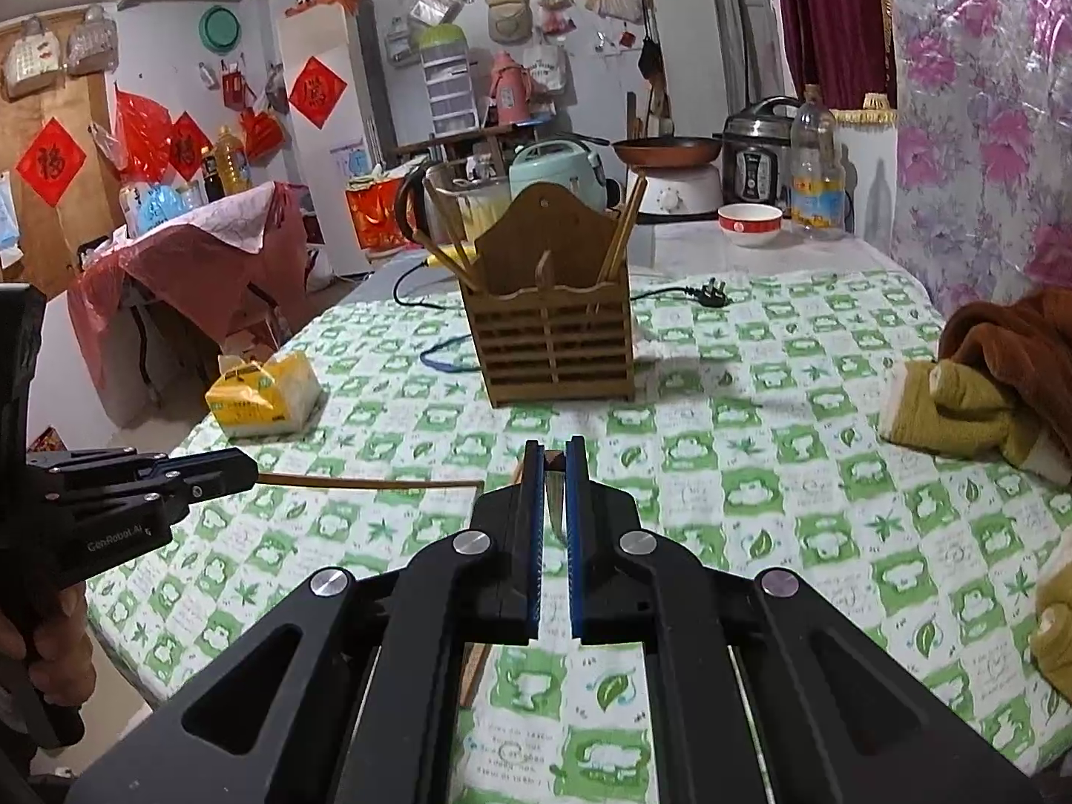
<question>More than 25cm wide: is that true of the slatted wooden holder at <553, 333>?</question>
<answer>no</answer>
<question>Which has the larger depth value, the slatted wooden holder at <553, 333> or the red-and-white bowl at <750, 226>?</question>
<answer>The red-and-white bowl is the more distant one.</answer>
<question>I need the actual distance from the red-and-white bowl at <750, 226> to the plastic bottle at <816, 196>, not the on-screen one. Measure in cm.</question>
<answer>The distance is about 15.6cm.</answer>
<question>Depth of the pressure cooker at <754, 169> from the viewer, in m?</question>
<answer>The camera is 0.855m from the pressure cooker at <754, 169>.</answer>
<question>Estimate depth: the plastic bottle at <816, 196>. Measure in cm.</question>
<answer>It's roughly 70.4cm from the lens.</answer>
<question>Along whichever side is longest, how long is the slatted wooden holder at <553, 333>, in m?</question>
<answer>Roughly 0.201m.</answer>
